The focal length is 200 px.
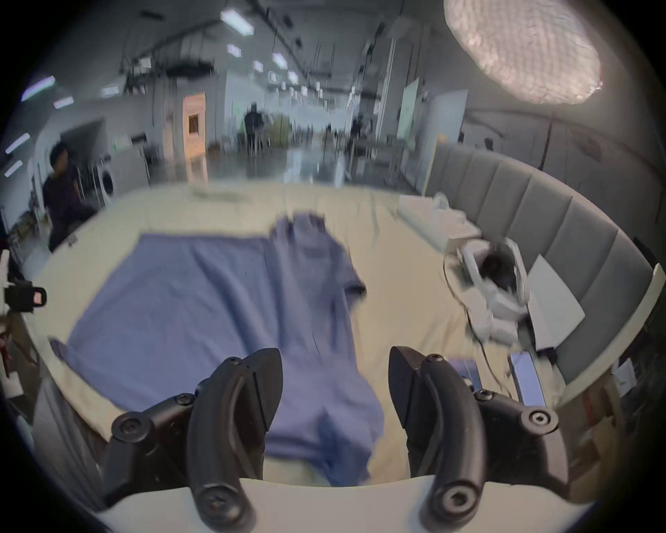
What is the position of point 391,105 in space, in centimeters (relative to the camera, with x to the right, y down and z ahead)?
(164.4, -450.4, 415.1)

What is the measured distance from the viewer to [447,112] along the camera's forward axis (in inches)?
77.16

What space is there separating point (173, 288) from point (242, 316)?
0.599 feet

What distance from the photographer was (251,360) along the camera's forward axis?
3.36 inches

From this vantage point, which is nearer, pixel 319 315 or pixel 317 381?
pixel 317 381

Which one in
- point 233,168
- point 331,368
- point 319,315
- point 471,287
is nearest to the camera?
point 331,368

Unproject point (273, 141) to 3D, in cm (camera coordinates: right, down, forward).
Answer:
(-195.5, -416.1, 553.2)

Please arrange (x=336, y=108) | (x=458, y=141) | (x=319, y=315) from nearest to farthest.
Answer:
1. (x=319, y=315)
2. (x=458, y=141)
3. (x=336, y=108)

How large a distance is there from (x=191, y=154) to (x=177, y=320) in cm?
810.0

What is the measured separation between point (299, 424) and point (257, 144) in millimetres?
6310

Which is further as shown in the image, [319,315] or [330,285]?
[330,285]

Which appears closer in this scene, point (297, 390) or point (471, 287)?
point (297, 390)

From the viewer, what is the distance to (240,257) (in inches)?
17.03

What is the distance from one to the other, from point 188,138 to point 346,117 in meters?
5.67

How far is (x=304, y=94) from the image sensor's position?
476.4cm

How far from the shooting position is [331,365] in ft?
0.86

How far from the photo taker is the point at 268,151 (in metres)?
5.22

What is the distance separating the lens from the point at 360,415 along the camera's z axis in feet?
0.66

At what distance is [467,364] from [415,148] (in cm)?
410.8

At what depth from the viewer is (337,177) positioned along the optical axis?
323.6cm

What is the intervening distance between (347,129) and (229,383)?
7.02 metres

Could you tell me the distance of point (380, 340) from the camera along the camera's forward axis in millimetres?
308

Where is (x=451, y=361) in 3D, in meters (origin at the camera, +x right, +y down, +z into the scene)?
(0.200, 0.159, 0.271)
